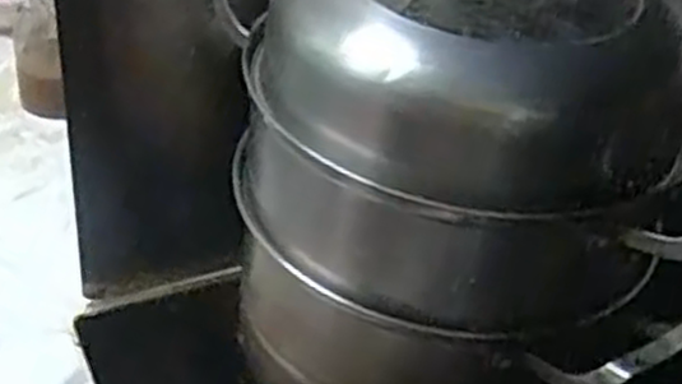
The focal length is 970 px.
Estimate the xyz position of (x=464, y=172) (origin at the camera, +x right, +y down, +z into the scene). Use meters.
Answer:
(0.061, -0.010, 0.498)

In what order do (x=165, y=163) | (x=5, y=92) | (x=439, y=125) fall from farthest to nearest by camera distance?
(x=5, y=92) > (x=165, y=163) > (x=439, y=125)

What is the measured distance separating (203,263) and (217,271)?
16mm

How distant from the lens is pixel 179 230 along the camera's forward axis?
0.869 meters

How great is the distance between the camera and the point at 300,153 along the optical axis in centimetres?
52.5

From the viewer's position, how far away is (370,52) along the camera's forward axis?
19.84 inches

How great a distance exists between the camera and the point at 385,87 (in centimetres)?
48.9

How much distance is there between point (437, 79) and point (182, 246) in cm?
43.9

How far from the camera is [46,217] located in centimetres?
90.4

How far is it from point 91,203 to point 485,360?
0.467 metres

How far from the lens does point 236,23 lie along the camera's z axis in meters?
0.644

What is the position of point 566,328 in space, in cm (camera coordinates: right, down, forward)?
(12.4, 7.5, 55.5)

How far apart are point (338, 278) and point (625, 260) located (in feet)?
0.506

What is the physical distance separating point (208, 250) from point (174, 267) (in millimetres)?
40

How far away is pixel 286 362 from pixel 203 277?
26.2 cm

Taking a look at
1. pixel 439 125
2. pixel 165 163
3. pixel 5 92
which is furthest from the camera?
pixel 5 92

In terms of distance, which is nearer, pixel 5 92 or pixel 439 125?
pixel 439 125

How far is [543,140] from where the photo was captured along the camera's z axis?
491 millimetres

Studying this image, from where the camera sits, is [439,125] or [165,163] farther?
[165,163]

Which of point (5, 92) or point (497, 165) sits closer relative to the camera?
point (497, 165)

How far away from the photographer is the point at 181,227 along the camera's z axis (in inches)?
34.13

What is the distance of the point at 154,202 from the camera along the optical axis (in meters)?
0.869

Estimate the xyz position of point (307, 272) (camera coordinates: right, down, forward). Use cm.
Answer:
(-2.0, 4.7, 56.8)
